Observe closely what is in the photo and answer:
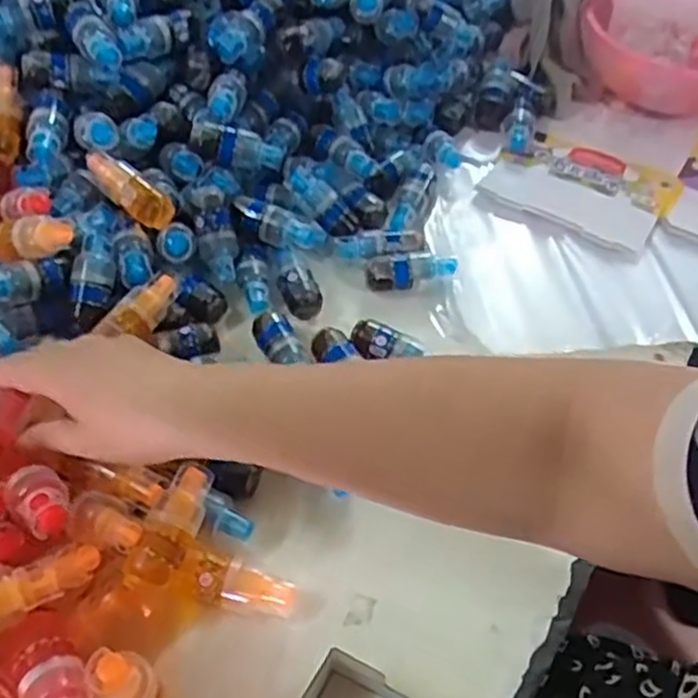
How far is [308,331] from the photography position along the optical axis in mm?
603

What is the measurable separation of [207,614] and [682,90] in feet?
2.240

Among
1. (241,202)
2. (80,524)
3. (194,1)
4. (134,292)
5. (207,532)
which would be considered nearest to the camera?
(80,524)

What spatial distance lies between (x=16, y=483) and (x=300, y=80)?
1.482ft

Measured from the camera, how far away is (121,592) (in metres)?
0.429

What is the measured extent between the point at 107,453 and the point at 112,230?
235mm

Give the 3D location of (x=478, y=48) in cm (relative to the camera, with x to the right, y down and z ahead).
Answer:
(14.3, -33.1, 80.6)

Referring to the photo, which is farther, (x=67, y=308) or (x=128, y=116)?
(x=128, y=116)

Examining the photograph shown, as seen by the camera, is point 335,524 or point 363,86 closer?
point 335,524

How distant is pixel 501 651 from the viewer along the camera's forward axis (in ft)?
1.467

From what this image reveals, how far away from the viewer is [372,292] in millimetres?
629

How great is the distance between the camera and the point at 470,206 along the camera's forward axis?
2.318 ft

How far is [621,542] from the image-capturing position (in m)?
0.332

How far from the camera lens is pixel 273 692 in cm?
43.4

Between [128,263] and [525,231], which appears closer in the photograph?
[128,263]

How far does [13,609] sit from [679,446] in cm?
33.3

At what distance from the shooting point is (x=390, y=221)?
681 millimetres

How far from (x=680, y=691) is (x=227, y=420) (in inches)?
9.16

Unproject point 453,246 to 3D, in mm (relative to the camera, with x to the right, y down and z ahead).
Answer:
(95, -93, 666)

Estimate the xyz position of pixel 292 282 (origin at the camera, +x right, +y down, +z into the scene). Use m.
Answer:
(-0.046, -0.054, 0.598)

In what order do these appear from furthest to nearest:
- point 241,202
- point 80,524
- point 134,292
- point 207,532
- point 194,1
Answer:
point 194,1, point 241,202, point 134,292, point 207,532, point 80,524

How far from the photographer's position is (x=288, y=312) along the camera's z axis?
599 mm

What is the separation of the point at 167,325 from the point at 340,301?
14.5 centimetres
